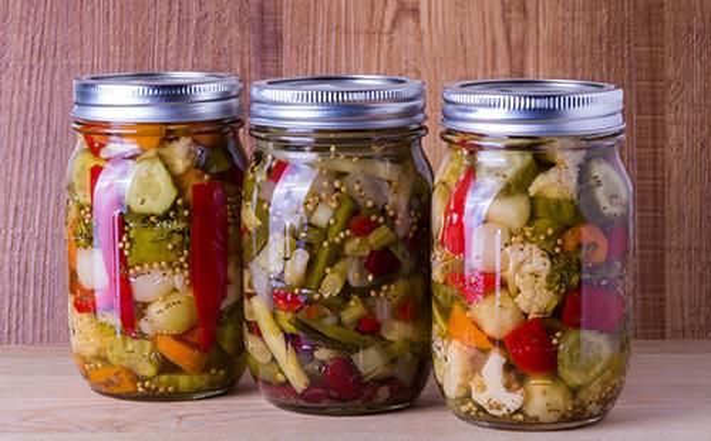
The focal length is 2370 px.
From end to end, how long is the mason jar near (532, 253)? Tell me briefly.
Roughly 135mm at its longest.
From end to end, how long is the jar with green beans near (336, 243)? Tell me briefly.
Roughly 133mm at its longest.
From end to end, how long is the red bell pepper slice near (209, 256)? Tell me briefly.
Roughly 70mm at its longest.
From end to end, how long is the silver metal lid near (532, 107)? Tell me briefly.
Roughly 70mm at its longest.
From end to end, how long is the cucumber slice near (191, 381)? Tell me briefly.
Roughly 31mm at its longest.
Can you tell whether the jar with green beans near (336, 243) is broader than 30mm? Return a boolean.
True
